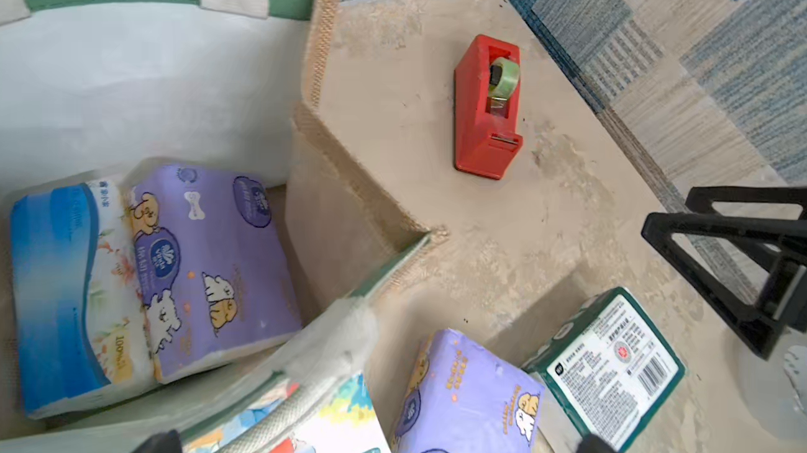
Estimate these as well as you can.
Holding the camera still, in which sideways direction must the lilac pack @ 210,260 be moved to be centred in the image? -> Right.
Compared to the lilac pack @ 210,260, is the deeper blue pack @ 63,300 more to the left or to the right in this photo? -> Left.
